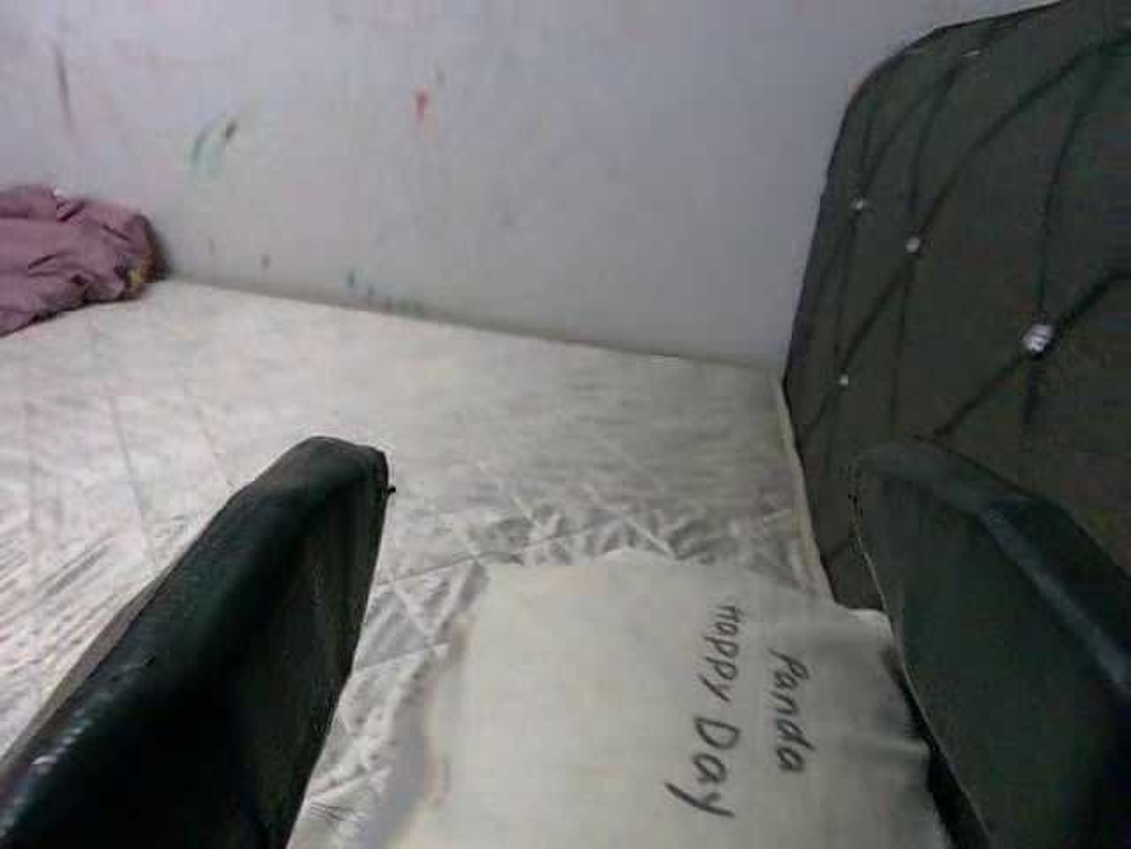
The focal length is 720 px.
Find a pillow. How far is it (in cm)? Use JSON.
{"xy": [633, 697], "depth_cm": 38.6}
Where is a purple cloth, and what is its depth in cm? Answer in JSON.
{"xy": [73, 255], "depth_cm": 128.3}
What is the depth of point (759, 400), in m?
1.129
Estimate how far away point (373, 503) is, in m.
0.098
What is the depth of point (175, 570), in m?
0.066
